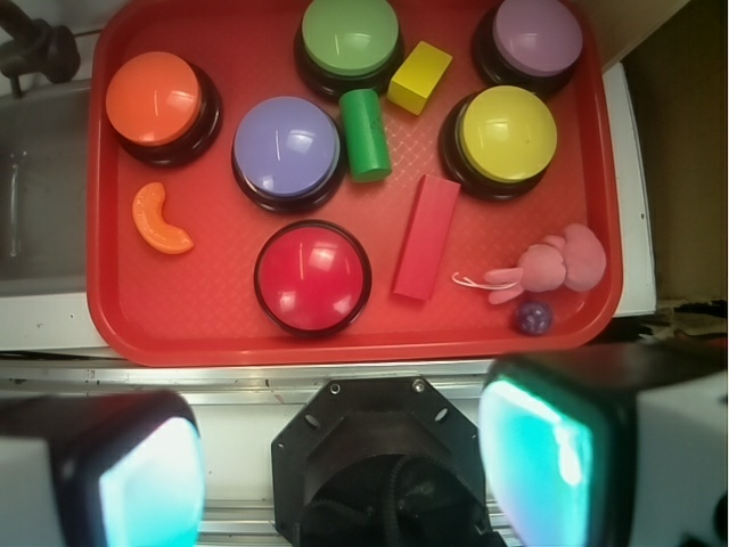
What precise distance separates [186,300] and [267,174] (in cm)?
11.6

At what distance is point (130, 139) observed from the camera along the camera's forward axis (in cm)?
26.2

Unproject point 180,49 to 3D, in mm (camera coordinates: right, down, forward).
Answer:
(-138, -190, 298)

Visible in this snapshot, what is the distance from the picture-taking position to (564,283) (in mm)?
287

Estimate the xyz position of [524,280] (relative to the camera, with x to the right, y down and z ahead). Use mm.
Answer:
(137, 1, 286)

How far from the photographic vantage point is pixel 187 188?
292 millimetres

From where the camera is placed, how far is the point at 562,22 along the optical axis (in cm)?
28.0

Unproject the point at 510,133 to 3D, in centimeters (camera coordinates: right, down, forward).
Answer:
(12.1, -10.6, 27.0)

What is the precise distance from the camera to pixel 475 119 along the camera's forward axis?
0.888ft

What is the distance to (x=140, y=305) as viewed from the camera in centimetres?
28.8

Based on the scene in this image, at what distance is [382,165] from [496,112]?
0.09 meters

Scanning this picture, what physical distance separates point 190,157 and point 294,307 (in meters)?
0.14

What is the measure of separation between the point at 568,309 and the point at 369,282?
165mm

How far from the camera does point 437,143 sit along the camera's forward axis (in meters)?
0.30

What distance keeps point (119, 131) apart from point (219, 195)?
86 millimetres

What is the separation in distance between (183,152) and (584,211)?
323 mm

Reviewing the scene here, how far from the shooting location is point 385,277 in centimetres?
29.4

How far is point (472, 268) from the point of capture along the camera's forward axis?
0.30m
